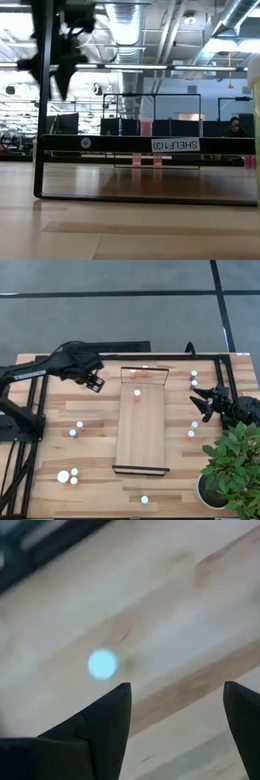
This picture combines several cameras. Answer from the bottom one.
the white-capped bottle near (103, 664) left or right of hand = Left.
the white-capped bottle near (103, 664) approach depth from the gripper tips = 4 in.
